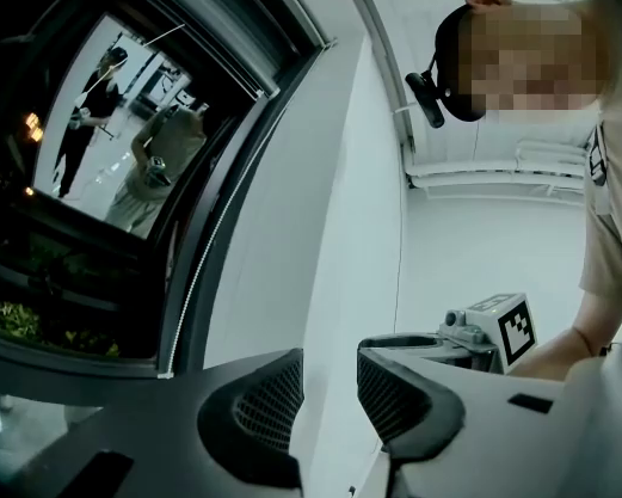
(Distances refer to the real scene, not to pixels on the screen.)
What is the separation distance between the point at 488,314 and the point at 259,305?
11.51 inches

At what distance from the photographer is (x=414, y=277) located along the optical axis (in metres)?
1.474

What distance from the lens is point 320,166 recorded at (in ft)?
0.988

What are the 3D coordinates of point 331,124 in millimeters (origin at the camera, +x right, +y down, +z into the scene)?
(38, -260, 338)

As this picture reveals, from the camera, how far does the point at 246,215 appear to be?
37.4 centimetres

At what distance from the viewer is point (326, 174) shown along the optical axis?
28.5cm

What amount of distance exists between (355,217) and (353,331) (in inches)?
8.99

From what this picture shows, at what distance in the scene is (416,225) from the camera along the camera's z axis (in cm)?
164.1

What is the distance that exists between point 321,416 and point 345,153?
0.456 m

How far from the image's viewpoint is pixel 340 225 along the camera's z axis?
0.287 m

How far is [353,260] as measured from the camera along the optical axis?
0.335 meters

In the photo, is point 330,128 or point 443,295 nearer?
point 330,128

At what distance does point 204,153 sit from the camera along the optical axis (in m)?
0.512

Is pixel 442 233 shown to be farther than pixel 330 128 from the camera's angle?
Yes

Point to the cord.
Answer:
(197, 281)

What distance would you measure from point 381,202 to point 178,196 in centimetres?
64.9

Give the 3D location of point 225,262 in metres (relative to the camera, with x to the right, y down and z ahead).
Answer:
(-0.178, 0.025, 0.359)

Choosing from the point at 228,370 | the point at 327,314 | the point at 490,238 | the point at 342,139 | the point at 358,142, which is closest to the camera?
the point at 228,370
